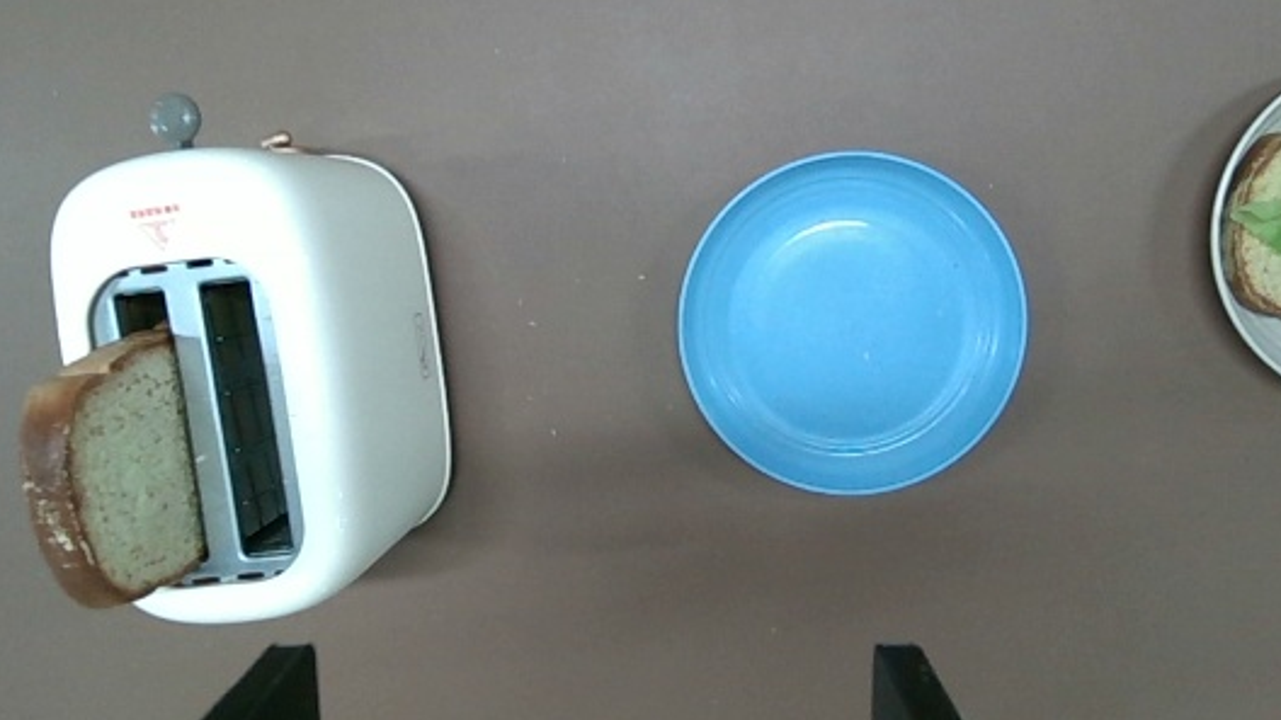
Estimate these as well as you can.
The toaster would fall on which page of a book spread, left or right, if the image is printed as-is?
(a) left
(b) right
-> a
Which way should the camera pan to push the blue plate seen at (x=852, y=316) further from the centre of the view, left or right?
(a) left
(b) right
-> a
